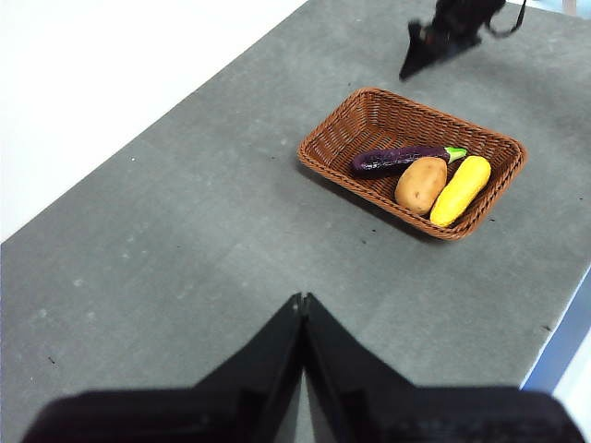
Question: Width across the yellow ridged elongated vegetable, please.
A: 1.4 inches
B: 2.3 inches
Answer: A

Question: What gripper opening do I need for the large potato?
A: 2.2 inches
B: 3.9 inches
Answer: A

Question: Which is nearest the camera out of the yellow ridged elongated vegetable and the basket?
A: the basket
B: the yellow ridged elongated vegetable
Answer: B

